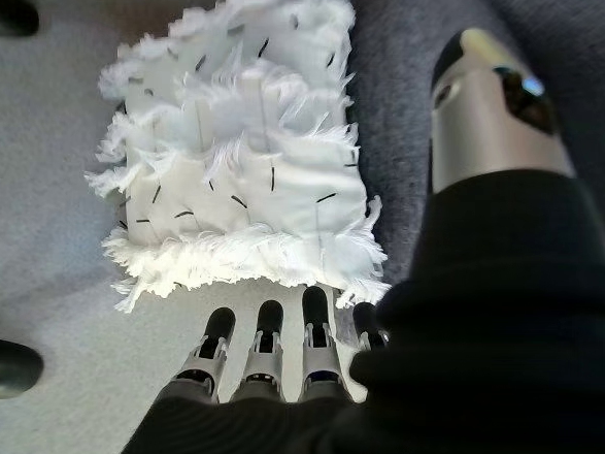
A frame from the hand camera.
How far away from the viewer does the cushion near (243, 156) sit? Approximately 13.4 inches.
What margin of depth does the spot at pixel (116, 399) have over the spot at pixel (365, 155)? Approximately 2.8 inches.
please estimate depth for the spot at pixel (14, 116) Approximately 17.1 inches.
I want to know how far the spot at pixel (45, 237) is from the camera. Approximately 17.2 inches.
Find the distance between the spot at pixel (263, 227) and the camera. Approximately 13.5 inches.
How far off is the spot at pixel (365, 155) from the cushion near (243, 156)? Approximately 5.8 inches.
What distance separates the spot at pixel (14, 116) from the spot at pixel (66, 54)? Approximately 5.1 inches.
